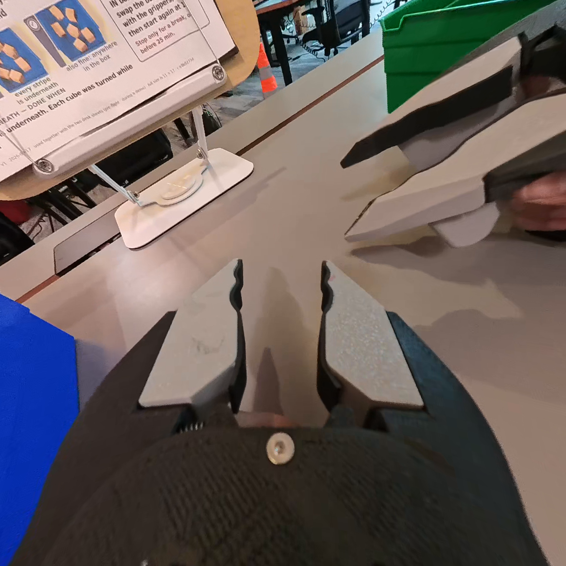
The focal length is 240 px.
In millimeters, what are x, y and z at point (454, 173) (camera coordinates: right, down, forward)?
(75, -48, 104)

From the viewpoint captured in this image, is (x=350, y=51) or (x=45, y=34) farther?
(x=350, y=51)

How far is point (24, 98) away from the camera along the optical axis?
0.204 metres

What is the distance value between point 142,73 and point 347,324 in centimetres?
30.6

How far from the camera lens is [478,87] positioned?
0.405 feet

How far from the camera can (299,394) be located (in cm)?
16.2

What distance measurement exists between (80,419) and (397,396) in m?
0.081

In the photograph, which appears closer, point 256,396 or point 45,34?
point 256,396

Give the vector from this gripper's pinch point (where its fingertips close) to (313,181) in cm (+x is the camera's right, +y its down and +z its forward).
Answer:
(3.9, -11.7, 15.3)

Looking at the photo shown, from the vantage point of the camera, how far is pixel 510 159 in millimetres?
92

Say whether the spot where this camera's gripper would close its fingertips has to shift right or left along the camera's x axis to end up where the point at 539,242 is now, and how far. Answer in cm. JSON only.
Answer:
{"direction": "right", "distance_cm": 18.9}

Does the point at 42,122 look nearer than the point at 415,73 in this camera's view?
Yes

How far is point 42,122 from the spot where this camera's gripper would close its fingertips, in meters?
0.256

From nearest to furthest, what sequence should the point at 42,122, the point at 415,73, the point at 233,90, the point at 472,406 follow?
the point at 472,406 → the point at 42,122 → the point at 415,73 → the point at 233,90

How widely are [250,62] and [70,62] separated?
17.3 cm

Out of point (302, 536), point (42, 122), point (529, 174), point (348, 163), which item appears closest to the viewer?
point (302, 536)

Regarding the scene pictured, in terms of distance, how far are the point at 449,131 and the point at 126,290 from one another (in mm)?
339

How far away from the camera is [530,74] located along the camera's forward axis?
118mm

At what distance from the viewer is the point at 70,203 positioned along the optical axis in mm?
1787

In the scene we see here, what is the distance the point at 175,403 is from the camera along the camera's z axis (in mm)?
62

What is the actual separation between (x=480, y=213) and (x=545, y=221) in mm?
66

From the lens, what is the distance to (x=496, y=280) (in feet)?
0.552

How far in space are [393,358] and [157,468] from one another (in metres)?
0.067

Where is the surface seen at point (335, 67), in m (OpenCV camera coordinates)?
(0.122, -0.499, 0.549)

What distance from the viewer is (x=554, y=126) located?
0.087 meters

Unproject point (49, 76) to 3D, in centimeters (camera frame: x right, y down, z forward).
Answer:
(-20.4, -18.0, 20.7)

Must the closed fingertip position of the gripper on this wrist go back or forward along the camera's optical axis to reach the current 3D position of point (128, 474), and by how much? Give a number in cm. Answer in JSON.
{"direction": "back", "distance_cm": 10.7}
